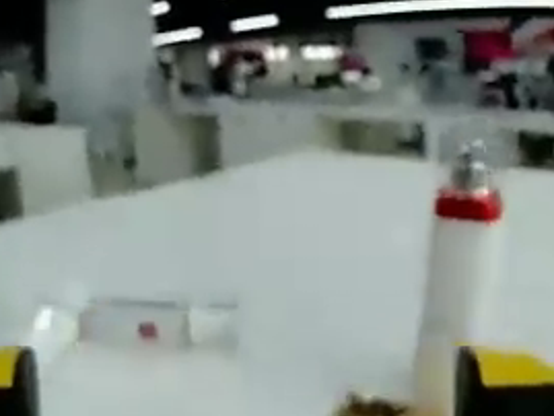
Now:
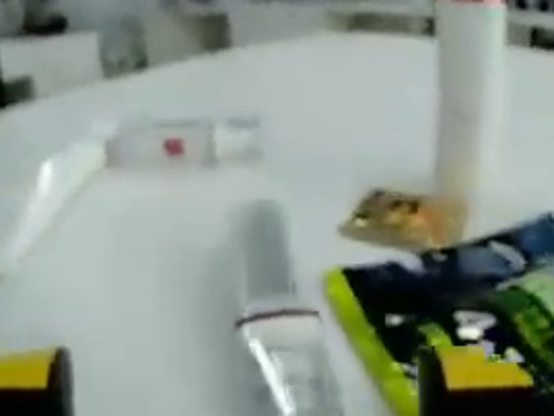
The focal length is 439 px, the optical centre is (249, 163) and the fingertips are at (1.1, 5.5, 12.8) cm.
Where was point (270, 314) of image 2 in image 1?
out of view
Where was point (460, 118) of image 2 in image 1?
[444, 328]
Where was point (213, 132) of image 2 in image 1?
[189, 313]
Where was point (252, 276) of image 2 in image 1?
out of view
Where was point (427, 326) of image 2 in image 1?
out of view
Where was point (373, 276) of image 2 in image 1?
out of view
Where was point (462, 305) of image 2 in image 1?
out of view
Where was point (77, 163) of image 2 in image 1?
[49, 334]
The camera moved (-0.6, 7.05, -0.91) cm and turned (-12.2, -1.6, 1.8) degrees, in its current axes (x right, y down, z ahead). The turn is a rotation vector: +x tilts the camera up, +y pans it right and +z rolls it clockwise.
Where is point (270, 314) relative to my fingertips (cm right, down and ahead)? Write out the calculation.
Same point in image 1: out of view, so can't triangulate
Estimated depth: about 13.4 cm
Right of the camera: about 0.7 cm
Down from the camera: about 4.8 cm
From the fingertips = (right, down, depth) - fingertips = (0.7, 4.8, 13.4) - (1.1, 5.5, 12.8) = (-0.4, -0.7, 0.6) cm
Would closing now pinch that exact spot? maybe
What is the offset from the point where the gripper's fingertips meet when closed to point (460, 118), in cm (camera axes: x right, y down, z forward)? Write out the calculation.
Same point in image 1: (444, 328)
Lens distortion: too large to triangulate
Estimated depth: about 23.1 cm
Right of the camera: about 12.1 cm
Down from the camera: about -2.6 cm
From the fingertips = (right, down, depth) - fingertips = (12.1, -2.6, 23.1) - (1.1, 5.5, 12.8) = (11.0, -8.1, 10.3) cm
Would closing now pinch that exact spot? no
